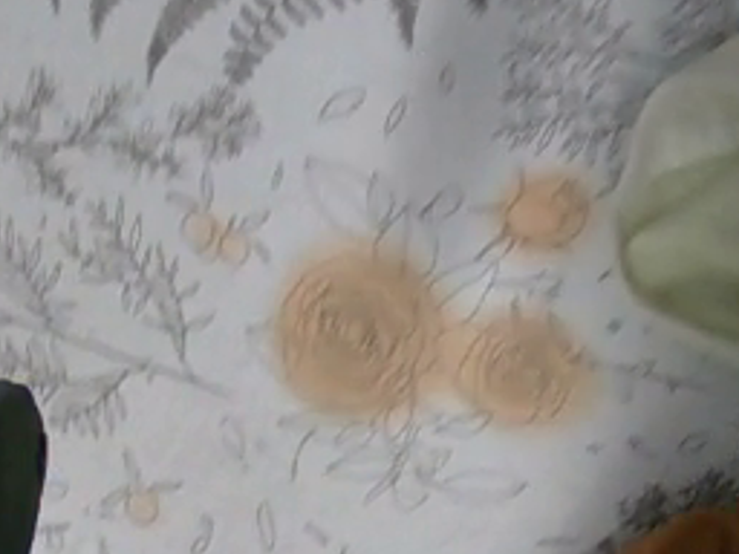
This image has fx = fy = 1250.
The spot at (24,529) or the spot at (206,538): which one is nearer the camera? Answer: The spot at (24,529) is in front.
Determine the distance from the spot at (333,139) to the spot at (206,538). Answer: ~11.1 centimeters
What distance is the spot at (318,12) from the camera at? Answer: About 30.2 centimeters.
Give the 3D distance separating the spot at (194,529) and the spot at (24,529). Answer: Around 19.5 centimeters.
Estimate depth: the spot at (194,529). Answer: It's roughly 33.3 centimeters from the lens.
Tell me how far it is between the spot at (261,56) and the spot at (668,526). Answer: approx 14.8 centimeters
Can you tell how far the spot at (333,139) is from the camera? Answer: I'd estimate 30.6 centimeters.
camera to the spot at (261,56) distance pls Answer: About 30.7 centimeters from the camera.
